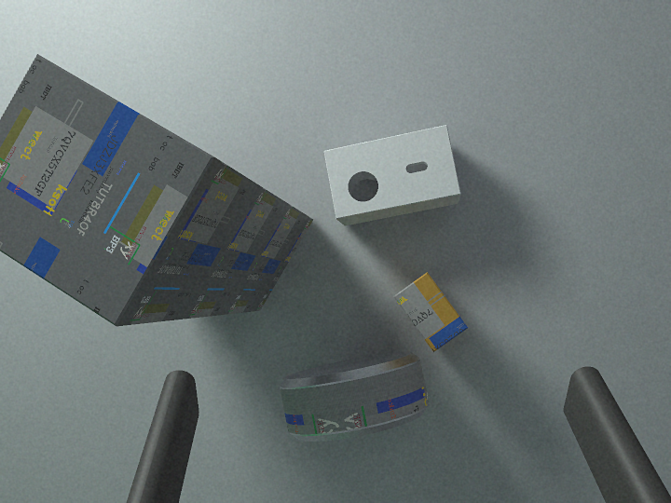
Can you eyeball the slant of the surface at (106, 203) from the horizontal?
0 degrees.
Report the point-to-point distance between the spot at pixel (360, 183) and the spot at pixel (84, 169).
21 centimetres.
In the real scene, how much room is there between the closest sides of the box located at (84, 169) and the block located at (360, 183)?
2 centimetres.
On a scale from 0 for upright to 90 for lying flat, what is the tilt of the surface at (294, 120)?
90 degrees.
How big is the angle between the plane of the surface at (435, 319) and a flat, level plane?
0 degrees.
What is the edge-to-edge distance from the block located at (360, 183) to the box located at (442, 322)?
4 centimetres.
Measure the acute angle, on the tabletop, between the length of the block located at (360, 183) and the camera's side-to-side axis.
10 degrees.
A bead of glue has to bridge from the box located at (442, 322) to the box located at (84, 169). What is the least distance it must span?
7 centimetres.
